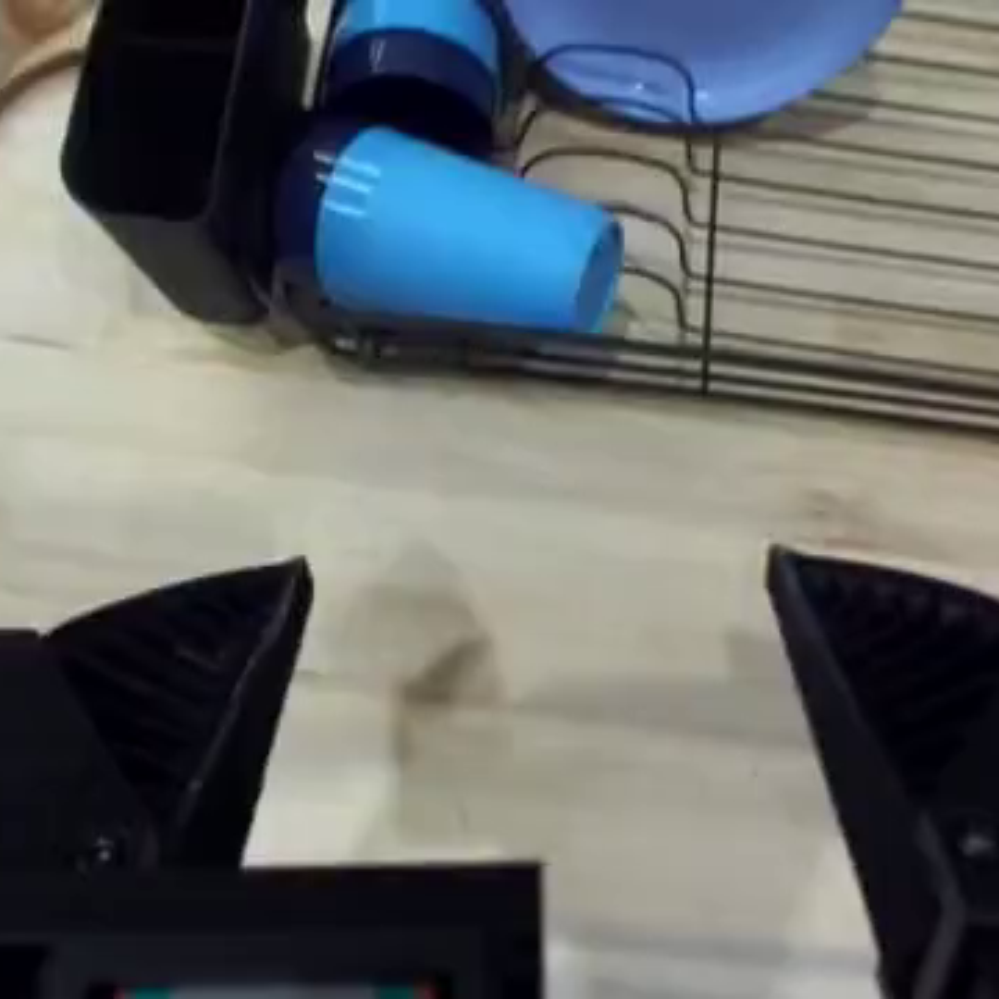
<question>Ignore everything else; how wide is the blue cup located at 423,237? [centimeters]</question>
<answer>6.2</answer>
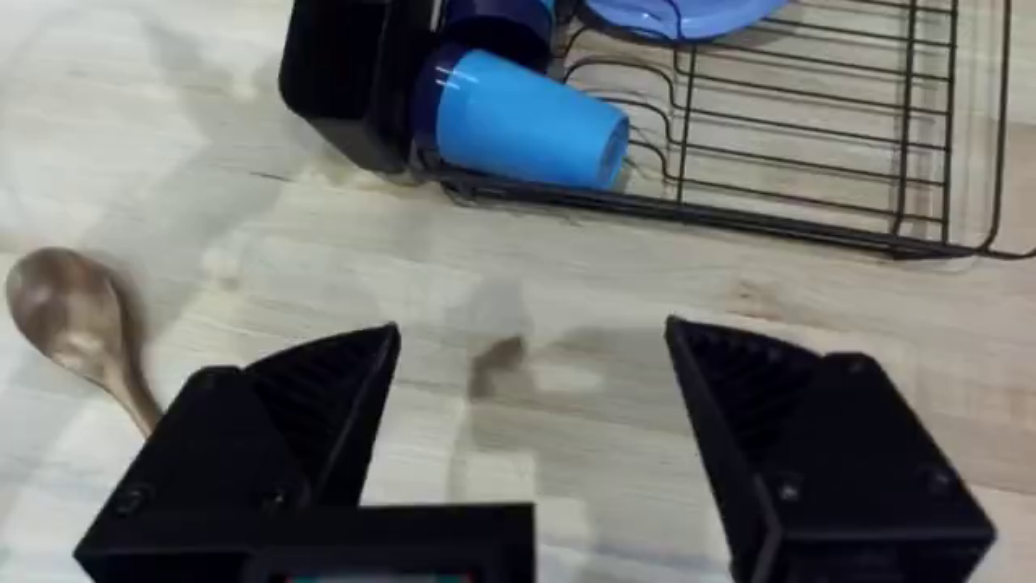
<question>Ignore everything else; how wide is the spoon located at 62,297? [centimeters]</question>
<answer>5.6</answer>
